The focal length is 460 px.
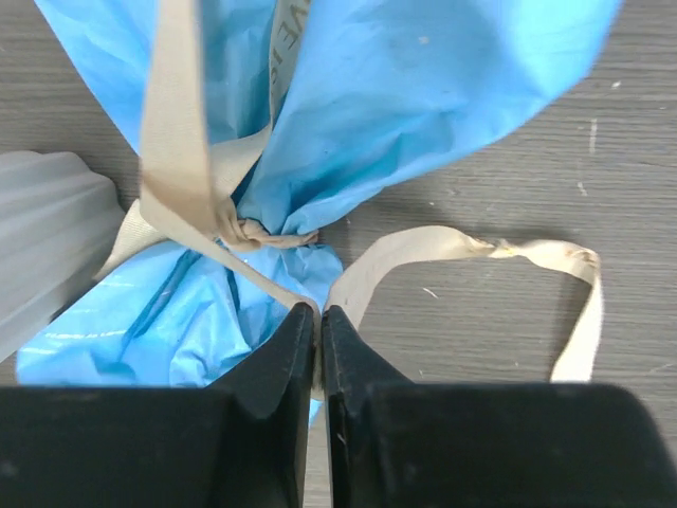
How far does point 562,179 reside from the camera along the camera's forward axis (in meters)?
0.239

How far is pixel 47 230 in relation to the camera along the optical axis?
182 millimetres

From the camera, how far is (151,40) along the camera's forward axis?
0.163m

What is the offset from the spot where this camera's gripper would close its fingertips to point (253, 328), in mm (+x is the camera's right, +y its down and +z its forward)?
(-32, 15, 62)

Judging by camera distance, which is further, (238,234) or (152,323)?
(152,323)

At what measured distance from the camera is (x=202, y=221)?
171 millimetres

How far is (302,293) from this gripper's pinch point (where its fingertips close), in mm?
51

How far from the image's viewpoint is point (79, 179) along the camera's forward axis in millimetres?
220

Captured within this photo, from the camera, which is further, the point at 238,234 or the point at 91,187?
the point at 91,187

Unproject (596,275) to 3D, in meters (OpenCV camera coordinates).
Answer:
(0.138, 0.012, 0.249)

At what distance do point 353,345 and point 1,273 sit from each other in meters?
0.132

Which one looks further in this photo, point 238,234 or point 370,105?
point 238,234

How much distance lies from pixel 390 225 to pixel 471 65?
0.403 ft

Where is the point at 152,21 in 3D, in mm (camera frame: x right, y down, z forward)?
(-65, -81, 157)

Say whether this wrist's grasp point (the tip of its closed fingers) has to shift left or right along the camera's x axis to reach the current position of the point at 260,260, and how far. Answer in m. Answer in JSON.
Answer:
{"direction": "left", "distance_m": 0.026}

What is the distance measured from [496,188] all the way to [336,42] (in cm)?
14.1

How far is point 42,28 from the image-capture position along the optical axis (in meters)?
0.219

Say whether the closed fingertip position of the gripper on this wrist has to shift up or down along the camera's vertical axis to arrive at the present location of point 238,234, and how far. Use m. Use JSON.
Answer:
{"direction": "up", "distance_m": 0.028}

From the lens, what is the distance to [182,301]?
0.690 ft

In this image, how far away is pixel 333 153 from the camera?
0.166 metres

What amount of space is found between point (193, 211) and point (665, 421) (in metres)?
0.305

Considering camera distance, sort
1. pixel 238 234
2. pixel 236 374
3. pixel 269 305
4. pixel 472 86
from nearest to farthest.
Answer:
pixel 236 374
pixel 472 86
pixel 238 234
pixel 269 305

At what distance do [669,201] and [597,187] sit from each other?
39 mm

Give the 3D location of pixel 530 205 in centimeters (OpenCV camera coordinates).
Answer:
(10.1, -2.5, 24.4)

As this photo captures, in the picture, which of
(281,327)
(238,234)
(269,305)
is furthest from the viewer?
(269,305)

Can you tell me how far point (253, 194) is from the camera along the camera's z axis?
0.179m

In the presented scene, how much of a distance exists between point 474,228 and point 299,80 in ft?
0.467
